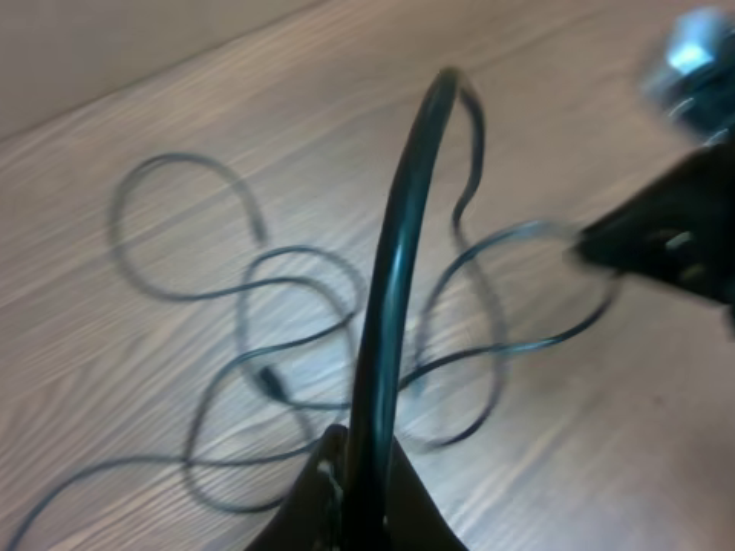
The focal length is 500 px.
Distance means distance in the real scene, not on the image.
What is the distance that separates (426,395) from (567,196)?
0.895ft

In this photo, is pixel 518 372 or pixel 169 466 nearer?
pixel 169 466

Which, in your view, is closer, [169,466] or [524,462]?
[169,466]

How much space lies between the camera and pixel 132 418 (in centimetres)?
44.4

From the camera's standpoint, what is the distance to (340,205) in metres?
0.523

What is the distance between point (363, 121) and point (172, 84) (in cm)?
21.5

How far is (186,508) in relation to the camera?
42.6cm

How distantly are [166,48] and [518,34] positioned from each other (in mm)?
415

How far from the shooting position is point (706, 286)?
242mm

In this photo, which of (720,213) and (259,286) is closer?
(720,213)

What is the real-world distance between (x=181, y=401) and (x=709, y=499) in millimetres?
507

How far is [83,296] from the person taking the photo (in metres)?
0.471

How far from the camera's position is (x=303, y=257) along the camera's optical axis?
503mm

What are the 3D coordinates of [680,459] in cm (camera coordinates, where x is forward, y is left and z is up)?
(47.9, -30.4, -18.0)

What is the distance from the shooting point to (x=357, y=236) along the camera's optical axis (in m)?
0.515

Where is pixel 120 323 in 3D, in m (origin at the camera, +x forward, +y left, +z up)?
(0.467, 0.233, -0.046)

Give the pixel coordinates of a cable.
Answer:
(397, 262)

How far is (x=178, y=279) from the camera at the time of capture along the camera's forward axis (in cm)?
48.4
